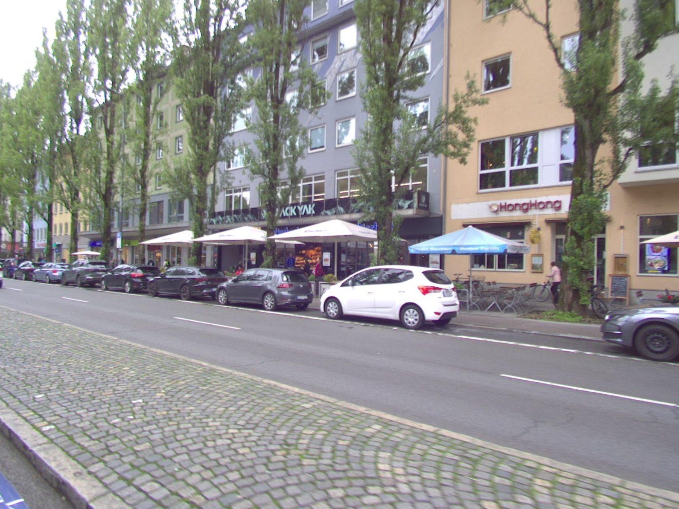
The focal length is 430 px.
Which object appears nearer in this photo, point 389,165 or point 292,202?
point 389,165

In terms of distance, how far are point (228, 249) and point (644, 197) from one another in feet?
91.9

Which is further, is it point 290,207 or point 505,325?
point 290,207

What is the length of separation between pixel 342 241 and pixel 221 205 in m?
14.6

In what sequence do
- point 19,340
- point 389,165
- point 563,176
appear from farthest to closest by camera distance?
1. point 563,176
2. point 389,165
3. point 19,340

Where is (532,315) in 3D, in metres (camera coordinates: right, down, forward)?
(5.89, 1.82, 13.35)

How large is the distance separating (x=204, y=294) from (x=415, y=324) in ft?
32.1

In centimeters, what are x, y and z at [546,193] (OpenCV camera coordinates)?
(903, -262, 1909)

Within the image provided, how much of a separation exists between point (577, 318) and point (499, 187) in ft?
30.0

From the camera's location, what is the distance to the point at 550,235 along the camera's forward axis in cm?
1897

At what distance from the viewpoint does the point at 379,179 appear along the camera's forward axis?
16.8 m

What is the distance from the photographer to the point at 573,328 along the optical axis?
11084mm

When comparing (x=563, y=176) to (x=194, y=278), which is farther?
(x=563, y=176)

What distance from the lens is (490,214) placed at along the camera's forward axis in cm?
2063

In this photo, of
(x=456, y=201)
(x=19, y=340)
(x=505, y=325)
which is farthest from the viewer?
(x=456, y=201)

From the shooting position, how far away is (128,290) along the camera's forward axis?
20660mm

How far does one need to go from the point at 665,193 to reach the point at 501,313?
8441mm

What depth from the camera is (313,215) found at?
25.7m

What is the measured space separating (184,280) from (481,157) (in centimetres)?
1503

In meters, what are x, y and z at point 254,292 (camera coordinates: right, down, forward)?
(-2.97, 1.29, 14.66)

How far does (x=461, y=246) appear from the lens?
48.7 feet

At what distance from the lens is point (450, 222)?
863 inches

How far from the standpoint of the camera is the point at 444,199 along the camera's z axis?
72.2ft
